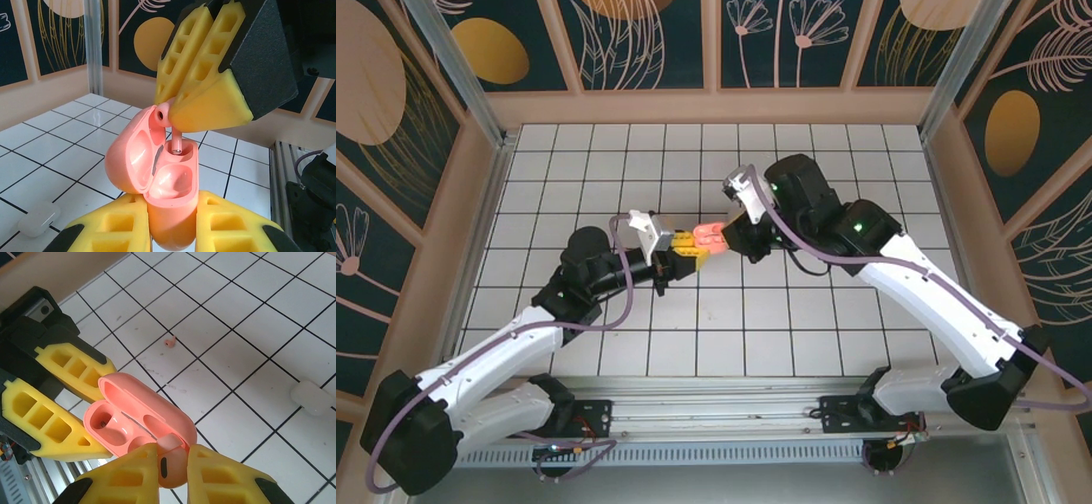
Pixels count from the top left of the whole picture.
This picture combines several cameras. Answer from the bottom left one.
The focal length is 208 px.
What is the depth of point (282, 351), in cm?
40.8
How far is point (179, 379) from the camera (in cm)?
42.7
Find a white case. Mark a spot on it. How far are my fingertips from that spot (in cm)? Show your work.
Where the fingertips would meet: pixel (172, 456), depth ≈ 9.3 cm
White case: pixel (312, 398), depth ≈ 34.8 cm
Forward = object depth − fingertip depth = 34.8 − 9.3 = 25.5 cm
Right of the fingertips ≈ 24.4 cm
Down from the fingertips ≈ -0.4 cm
Distance = √(forward² + right² + down²) = √(25.5² + 24.4² + (-0.4)²) = 35.3 cm
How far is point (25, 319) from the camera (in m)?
0.124
